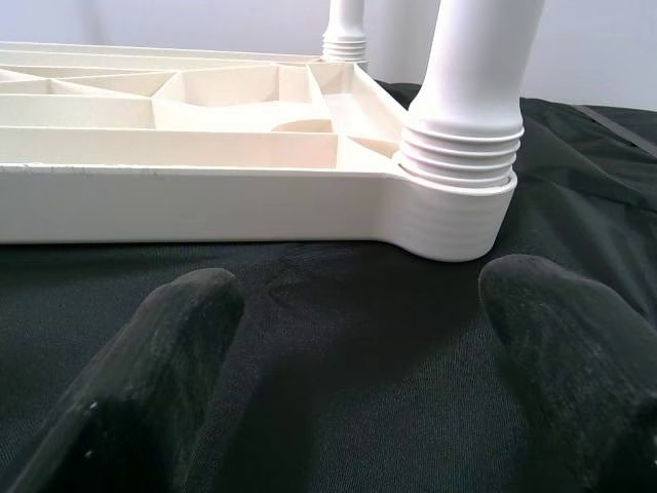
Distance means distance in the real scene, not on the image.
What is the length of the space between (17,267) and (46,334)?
43mm

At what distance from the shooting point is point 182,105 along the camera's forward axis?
0.799 ft

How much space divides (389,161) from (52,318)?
13.4 centimetres

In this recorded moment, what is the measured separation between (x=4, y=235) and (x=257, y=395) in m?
0.125

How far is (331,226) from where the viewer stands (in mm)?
173

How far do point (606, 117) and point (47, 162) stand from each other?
1.584 ft

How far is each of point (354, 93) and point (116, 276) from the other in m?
0.305

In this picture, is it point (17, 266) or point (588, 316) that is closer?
point (588, 316)

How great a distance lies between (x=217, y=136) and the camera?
0.194 metres

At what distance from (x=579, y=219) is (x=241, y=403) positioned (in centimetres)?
17.6

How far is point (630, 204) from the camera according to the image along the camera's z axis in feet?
0.727

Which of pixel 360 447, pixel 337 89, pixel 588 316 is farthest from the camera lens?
pixel 337 89

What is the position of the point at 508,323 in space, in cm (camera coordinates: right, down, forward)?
(3.8, 1.8, 8.9)

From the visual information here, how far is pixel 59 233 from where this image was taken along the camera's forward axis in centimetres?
16.3

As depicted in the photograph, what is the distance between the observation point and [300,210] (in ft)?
0.547

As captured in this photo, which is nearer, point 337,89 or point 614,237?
point 614,237

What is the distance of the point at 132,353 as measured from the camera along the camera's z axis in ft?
0.200

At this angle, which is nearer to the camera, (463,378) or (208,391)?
(208,391)

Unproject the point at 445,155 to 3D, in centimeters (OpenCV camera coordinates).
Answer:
(4.2, -3.1, 15.2)

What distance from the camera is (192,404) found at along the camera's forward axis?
7.3 cm

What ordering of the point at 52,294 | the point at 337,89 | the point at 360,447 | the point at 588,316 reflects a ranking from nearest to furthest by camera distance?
the point at 588,316
the point at 360,447
the point at 52,294
the point at 337,89

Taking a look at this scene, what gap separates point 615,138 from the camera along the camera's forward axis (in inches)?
14.03

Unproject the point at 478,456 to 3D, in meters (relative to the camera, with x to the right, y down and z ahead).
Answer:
(0.037, 0.054, 0.103)
